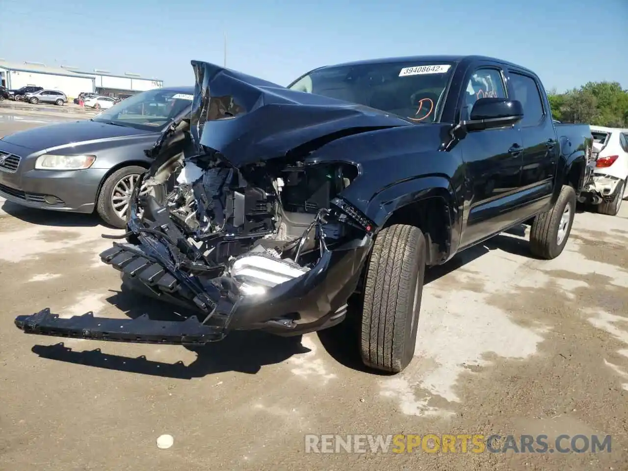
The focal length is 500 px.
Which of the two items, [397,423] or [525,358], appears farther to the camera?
[525,358]

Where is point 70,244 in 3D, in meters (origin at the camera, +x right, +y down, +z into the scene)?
(-2.47, 0.09, 5.03)

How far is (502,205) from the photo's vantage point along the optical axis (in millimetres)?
4023

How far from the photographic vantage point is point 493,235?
4.30 meters

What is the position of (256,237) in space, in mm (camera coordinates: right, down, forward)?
(-318, 12, 2758)

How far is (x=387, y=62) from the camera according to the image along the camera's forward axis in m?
4.18

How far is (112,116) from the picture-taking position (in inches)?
253

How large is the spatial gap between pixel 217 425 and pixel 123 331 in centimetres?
66

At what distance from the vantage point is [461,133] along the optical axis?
10.8ft

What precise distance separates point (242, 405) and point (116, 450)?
0.65 m

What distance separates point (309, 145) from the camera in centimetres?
261

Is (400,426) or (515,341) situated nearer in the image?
(400,426)

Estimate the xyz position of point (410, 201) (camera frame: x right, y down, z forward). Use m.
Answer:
(0.53, -0.19, 2.72)

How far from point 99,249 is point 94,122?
2091 mm

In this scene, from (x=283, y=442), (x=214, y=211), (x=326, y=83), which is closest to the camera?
(x=283, y=442)

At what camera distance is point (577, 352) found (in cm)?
351

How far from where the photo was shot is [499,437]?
252cm

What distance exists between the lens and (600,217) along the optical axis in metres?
8.93

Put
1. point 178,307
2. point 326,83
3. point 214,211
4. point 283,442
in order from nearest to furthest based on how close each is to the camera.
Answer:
1. point 283,442
2. point 214,211
3. point 178,307
4. point 326,83

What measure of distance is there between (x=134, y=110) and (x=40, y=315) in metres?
4.40

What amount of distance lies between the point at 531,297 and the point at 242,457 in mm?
3293

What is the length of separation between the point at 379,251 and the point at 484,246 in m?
3.90
